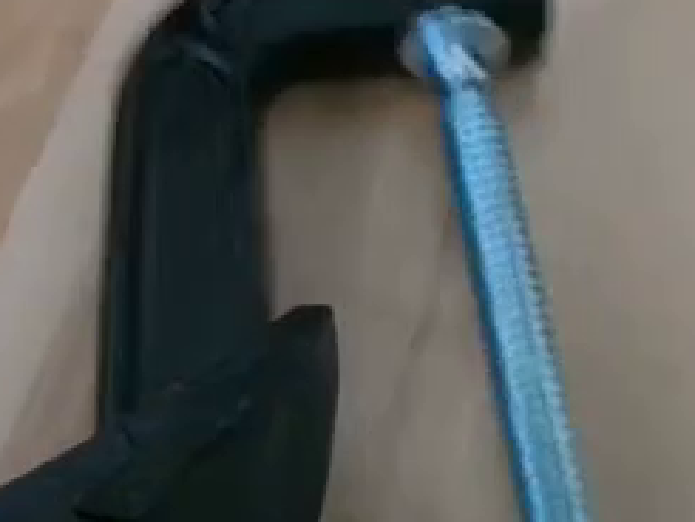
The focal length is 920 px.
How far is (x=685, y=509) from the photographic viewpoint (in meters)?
0.156

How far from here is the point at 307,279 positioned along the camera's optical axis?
0.170 m

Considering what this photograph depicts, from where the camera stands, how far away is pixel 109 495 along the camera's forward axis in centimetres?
6.6

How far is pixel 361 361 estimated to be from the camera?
165 mm

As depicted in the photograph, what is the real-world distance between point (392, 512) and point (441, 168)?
0.064 metres

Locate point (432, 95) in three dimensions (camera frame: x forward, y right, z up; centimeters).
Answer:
(18.0, 1.7, 3.3)

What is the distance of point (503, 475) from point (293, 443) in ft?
0.255

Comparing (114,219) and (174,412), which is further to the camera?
(114,219)

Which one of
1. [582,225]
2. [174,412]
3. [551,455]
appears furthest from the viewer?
[582,225]

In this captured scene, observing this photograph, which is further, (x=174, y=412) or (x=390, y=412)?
(x=390, y=412)

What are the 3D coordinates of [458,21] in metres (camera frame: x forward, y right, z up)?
(0.173, 0.021, 0.046)

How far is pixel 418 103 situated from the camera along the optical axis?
18.3cm

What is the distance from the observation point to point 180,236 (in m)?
0.155

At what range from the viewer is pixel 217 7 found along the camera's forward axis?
0.173 meters

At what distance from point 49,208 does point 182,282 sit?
0.038m

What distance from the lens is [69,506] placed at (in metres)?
0.065

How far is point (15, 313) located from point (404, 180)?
2.85 inches

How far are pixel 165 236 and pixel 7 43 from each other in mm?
63

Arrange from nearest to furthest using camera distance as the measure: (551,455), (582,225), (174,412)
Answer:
(174,412) < (551,455) < (582,225)

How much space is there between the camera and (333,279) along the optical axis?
17.0 centimetres

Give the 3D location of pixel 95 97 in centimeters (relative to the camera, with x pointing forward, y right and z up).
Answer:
(18.3, -4.8, 3.2)
